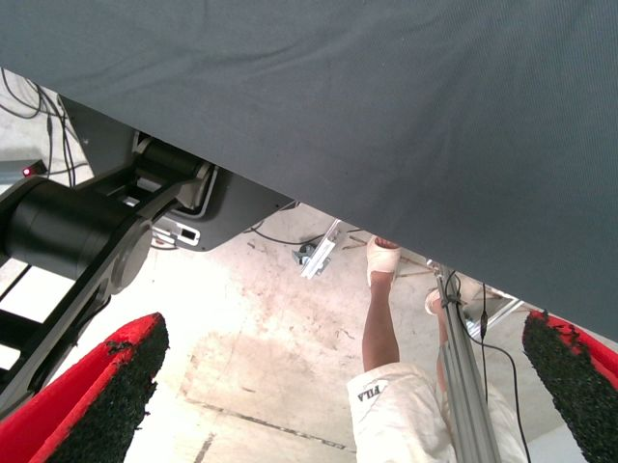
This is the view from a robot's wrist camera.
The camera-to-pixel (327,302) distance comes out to 163.8 centimeters.
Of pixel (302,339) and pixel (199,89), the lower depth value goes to pixel (199,89).
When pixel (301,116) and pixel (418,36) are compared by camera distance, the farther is pixel (301,116).
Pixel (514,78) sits 21.0 centimeters from the camera.
